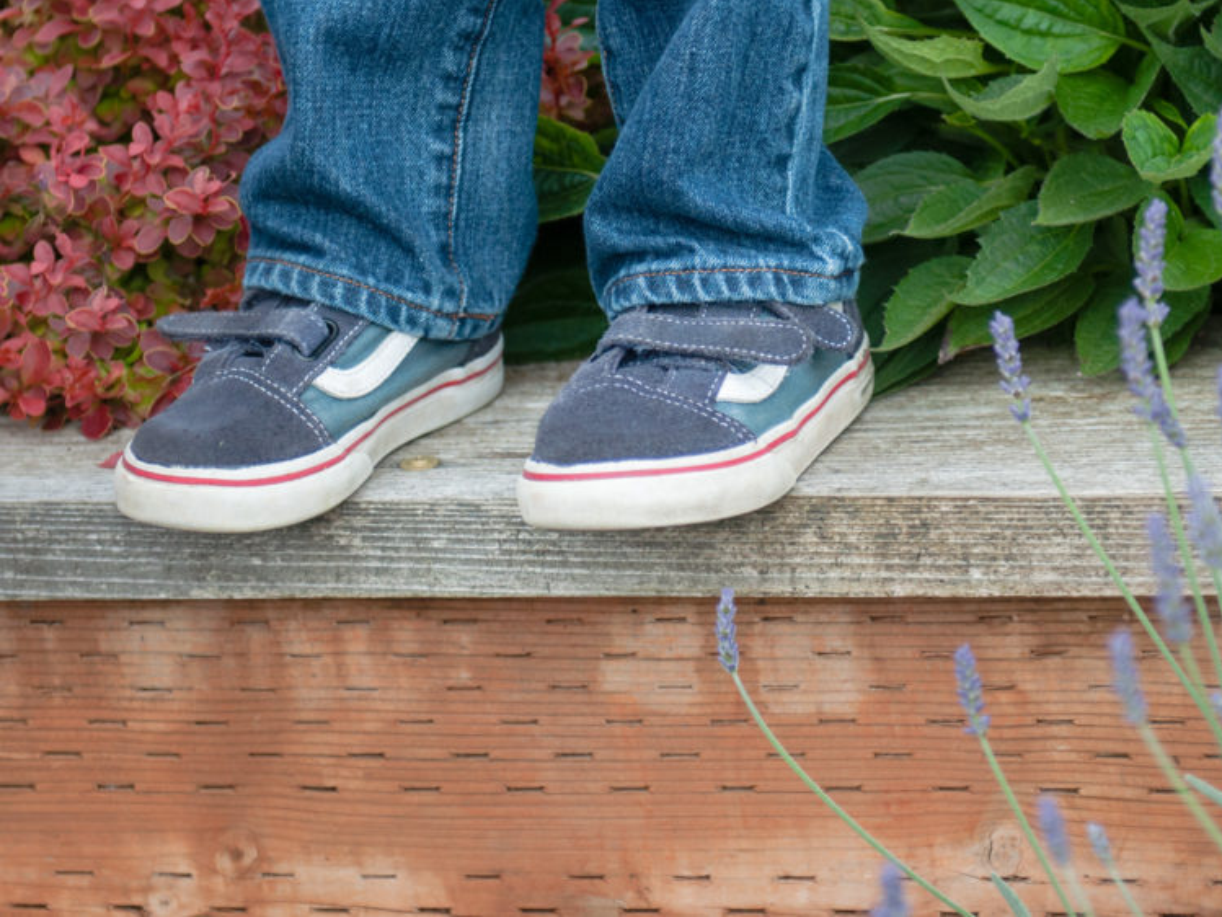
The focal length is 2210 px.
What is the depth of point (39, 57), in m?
0.98
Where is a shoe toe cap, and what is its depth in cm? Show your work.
Position in the image: (628, 428)
Edges: (540, 428), (751, 433)
Apparent span = sqrt((751 - 540)^2 + (433 - 428)^2) = 211 px
Actual span ≈ 7.5 cm
Distance = focal length * actual span / apparent span = 2210 * 7.5 / 211 = 78.6 cm
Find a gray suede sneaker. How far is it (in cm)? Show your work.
Position in the image: (292, 413)
Edges: (116, 480), (496, 340)
Apparent span = sqrt((496 - 116)^2 + (480 - 340)^2) = 405 px
Actual span ≈ 15.4 cm
Distance = focal length * actual span / apparent span = 2210 * 15.4 / 405 = 84.0 cm
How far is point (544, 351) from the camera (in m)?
1.05
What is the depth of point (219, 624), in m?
0.84
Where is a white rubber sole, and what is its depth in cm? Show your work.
Position in the image: (299, 474)
Edges: (136, 519), (503, 382)
Apparent span = sqrt((503 - 136)^2 + (519 - 382)^2) = 392 px
Actual span ≈ 14.3 cm
Distance = focal length * actual span / apparent span = 2210 * 14.3 / 392 = 80.6 cm
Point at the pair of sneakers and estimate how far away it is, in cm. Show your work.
Position in the image: (589, 439)
Edges: (136, 433), (863, 400)
Apparent span = sqrt((863 - 136)^2 + (433 - 400)^2) = 728 px
Actual span ≈ 27.0 cm
Distance = focal length * actual span / apparent span = 2210 * 27.0 / 728 = 82.0 cm
